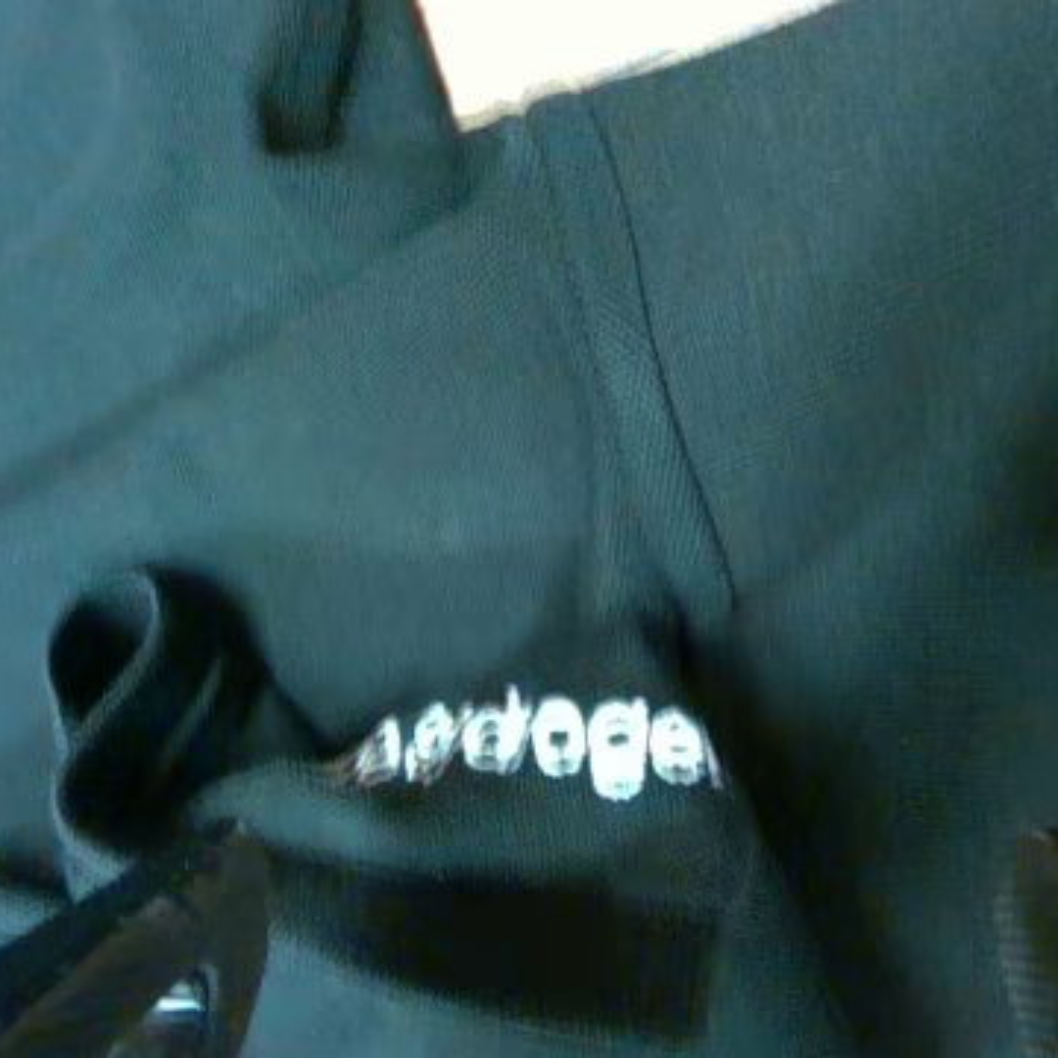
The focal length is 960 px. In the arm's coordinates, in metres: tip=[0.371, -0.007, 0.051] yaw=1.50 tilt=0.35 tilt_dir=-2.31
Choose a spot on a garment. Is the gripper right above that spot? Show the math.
Garment: pixel (592, 401)
Going straight down, the gripper lands at: (671, 793)
Gap right in the picture ≈ -0.022 m
Gap up in the picture ≈ 0.042 m
Picture right, in the arm's axes = (cos(yaw), sin(yaw)) = (cos(1.50), sin(1.50)) = (0.071, 0.997)
Picture up, in the arm's axes = (-sin(yaw), cos(yaw)) = (-0.997, 0.071)
Move = gap right × picture right + gap up × picture up = -0.022 × (0.071, 0.997) + 0.042 × (-0.997, 0.071) = (-0.043, -0.019) m
Goal = tip + move = (0.371, -0.007) + (-0.043, -0.019) = (0.328, -0.026) m
Length of the move = √((-0.043)² + (-0.019)²) = 0.047 m
Lined up (within 0.02 m)? 0.047 ≥ 0.02, so no
